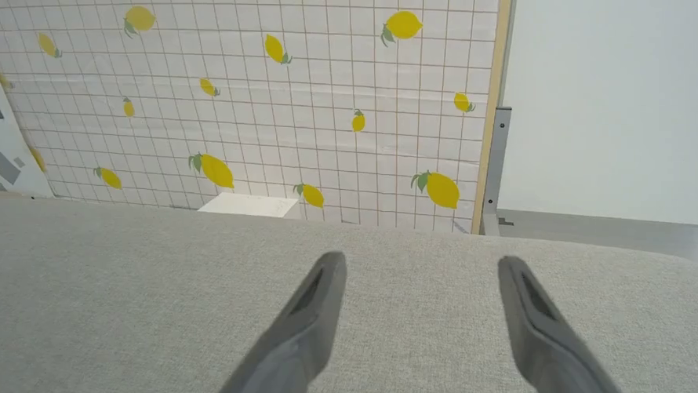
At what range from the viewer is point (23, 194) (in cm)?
128.6

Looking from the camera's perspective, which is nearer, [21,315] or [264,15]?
[21,315]

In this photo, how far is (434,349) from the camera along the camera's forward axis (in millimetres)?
270

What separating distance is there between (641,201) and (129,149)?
1.400 m

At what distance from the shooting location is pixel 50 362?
28.9 centimetres

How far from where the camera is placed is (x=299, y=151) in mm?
983

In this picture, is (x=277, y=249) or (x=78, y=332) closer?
(x=78, y=332)

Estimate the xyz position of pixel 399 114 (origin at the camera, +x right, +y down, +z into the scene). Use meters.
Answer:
(0.116, -0.182, 0.873)

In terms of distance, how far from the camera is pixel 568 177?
991 mm

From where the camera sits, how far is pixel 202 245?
42.8 cm

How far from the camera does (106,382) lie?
268mm

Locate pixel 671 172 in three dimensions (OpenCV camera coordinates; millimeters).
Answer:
(856, -71, 907)

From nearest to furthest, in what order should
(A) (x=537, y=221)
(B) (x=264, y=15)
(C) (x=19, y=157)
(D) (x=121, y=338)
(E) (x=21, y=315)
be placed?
(D) (x=121, y=338)
(E) (x=21, y=315)
(B) (x=264, y=15)
(A) (x=537, y=221)
(C) (x=19, y=157)

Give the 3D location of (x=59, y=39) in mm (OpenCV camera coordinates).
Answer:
(-686, -373, 1032)

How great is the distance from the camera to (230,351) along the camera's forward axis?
0.284 meters

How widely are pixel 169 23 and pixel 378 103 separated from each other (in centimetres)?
49.5

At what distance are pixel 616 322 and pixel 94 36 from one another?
118.4 cm

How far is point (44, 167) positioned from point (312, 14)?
0.940 metres

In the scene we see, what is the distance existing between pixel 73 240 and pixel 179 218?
105 mm

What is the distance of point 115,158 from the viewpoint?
1.146 m

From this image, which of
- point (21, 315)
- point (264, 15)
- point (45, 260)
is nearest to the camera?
point (21, 315)

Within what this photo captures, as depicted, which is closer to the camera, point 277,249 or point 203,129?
point 277,249

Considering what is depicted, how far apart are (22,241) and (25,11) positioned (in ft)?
2.787
